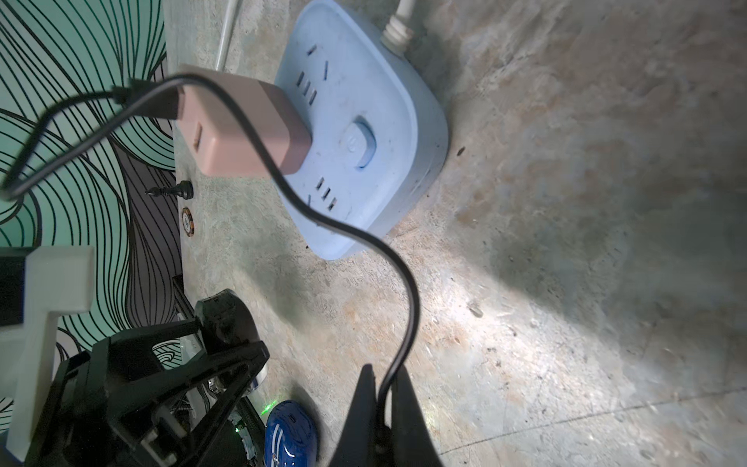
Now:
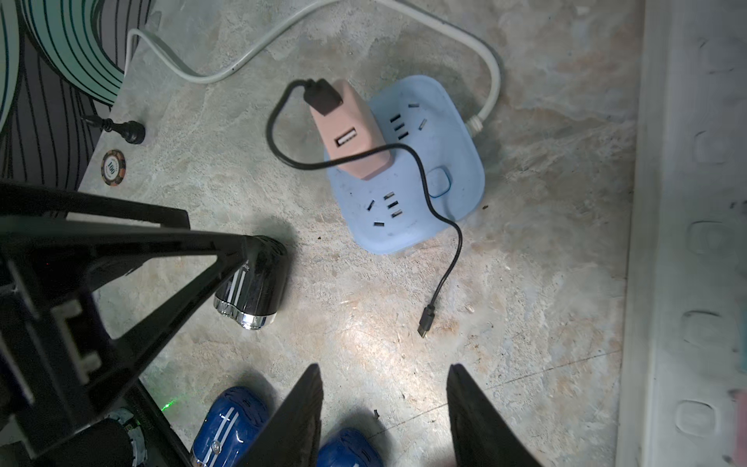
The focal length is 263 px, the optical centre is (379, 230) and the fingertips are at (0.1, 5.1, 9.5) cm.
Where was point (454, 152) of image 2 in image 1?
[367, 90]
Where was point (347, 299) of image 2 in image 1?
[344, 310]
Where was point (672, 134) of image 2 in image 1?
out of view
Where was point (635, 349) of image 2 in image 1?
out of view
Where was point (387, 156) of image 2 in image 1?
[286, 136]
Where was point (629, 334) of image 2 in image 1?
out of view
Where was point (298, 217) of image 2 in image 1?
[288, 229]
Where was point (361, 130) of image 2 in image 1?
[206, 123]
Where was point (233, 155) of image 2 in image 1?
[235, 184]
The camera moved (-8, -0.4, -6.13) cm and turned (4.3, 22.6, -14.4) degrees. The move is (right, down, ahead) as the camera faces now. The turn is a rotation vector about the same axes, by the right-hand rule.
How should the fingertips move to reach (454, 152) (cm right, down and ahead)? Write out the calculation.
In image 1: (367, 90)
Lens distortion: small
Without the rotation = (367, 90) rotated by (-4.3, -22.6, 14.4) degrees = (295, 94)
Disparity in x = 295 - 454 = -159 px
Pixels from centre = 295 - 379 = -84 px
Depth = (focal length * move right - pixels from centre * move ahead) / disparity = (263 * (-8) - (-84) * (-6.13)) / (-159) = (-2104 - 514.92) / (-159) = -2618.92 / (-159) = 16.5 cm
Right of the camera ≈ 4.7 cm
Down from the camera ≈ -4.6 cm
From the fingertips = (right, down, depth) - fingertips = (4.7, -4.6, 16.5) - (0.1, 5.1, 9.5) = (4.6, -9.7, 7.0) cm
Would closing now pinch that exact spot? no
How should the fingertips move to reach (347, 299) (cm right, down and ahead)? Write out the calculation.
In image 1: (344, 310)
Lens distortion: small
Without the rotation = (344, 310) rotated by (-4.3, -22.6, 14.4) degrees = (197, 319)
Disparity in x = 197 - 347 = -150 px
Pixels from centre = 197 - 379 = -182 px
Depth = (focal length * move right - pixels from centre * move ahead) / disparity = (263 * (-8) - (-182) * (-6.13)) / (-150) = (-2104 - 1115.66) / (-150) = -3219.66 / (-150) = 21.5 cm
Right of the camera ≈ -2.6 cm
Down from the camera ≈ 5.3 cm
From the fingertips = (right, down, depth) - fingertips = (-2.6, 5.3, 21.5) - (0.1, 5.1, 9.5) = (-2.7, 0.2, 12.0) cm
Would closing now pinch that exact spot? no
